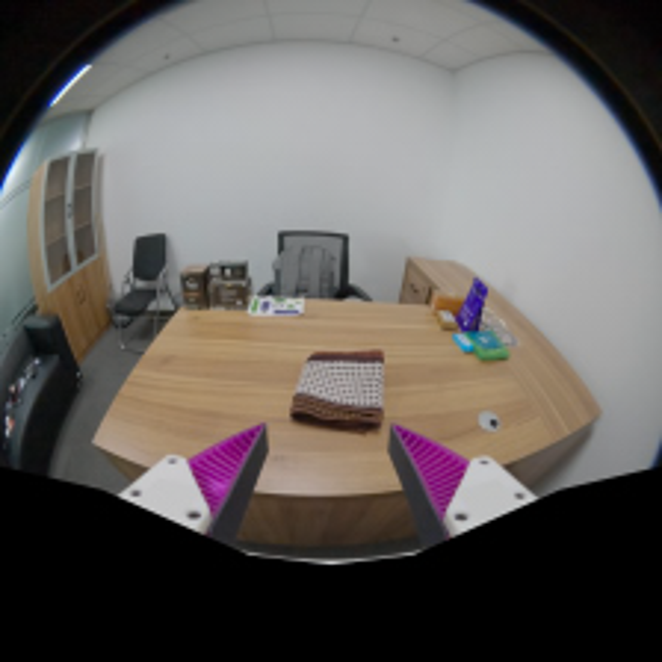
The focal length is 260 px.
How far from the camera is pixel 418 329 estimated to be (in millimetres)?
856

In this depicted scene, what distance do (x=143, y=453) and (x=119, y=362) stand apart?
69.24 inches

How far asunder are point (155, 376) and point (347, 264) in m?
1.171

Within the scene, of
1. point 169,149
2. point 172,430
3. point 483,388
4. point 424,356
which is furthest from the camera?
point 169,149

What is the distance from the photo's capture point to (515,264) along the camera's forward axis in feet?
3.778

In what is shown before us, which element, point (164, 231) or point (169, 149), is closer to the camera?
point (169, 149)

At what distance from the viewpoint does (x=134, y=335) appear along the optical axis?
1840 millimetres

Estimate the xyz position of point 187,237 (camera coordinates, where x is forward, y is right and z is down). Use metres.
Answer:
(1.743, -1.149, -0.737)

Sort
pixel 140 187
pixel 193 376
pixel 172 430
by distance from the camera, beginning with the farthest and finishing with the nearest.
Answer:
pixel 140 187 > pixel 193 376 > pixel 172 430

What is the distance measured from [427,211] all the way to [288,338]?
1.679m

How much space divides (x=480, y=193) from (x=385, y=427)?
66.64 inches

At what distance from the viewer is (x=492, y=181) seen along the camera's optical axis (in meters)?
1.210

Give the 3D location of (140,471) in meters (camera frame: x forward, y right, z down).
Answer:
(0.352, -0.393, 0.291)

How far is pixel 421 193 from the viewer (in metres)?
1.723

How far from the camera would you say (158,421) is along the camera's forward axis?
44.3cm

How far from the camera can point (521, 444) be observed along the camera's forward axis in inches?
17.49

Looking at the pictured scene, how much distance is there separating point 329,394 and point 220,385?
0.859ft

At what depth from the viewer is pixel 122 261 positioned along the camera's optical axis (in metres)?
1.741

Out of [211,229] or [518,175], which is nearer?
[518,175]

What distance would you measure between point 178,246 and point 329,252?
51.39 inches

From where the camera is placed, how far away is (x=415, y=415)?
53.8cm

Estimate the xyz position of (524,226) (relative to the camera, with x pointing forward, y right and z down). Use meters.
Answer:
(1.020, 1.054, -0.568)
